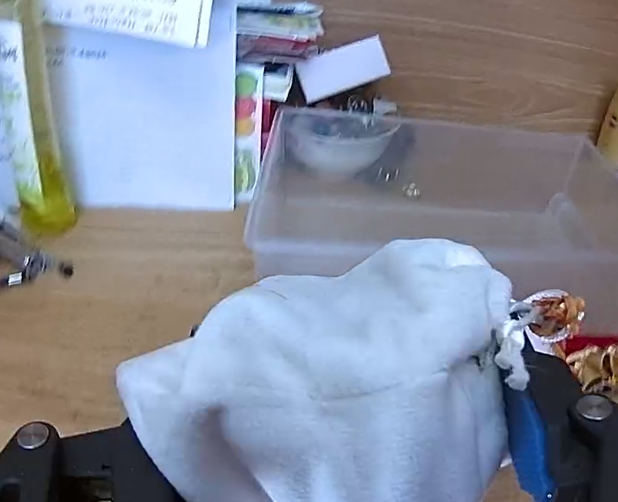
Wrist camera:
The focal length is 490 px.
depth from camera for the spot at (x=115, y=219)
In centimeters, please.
36 cm
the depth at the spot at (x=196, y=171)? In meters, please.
0.36 m
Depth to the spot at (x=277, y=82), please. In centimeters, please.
34 cm
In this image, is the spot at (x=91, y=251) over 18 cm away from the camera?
yes
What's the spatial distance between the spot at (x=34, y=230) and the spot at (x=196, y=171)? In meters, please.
0.14 m
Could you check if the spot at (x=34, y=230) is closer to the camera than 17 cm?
no
